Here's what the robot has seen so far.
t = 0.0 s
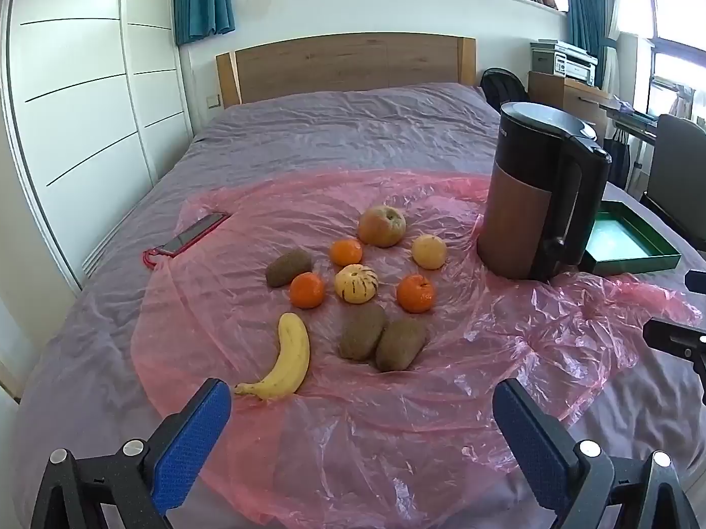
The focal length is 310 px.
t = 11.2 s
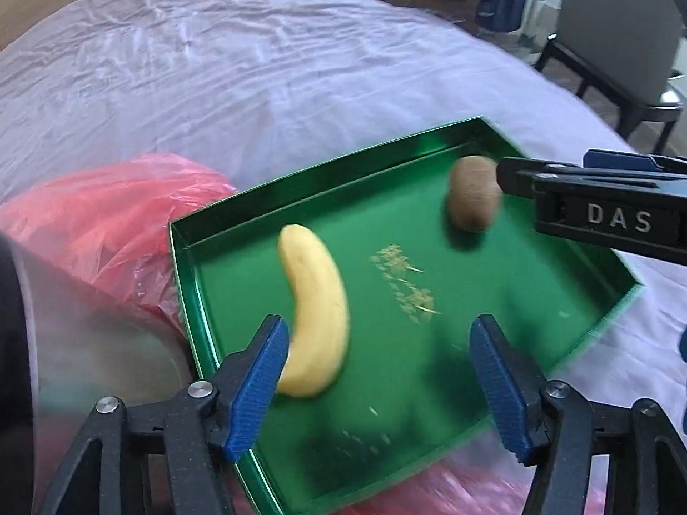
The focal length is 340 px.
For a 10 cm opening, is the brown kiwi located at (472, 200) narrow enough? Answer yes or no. yes
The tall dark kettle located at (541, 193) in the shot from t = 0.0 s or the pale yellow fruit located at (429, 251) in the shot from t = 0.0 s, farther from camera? the pale yellow fruit
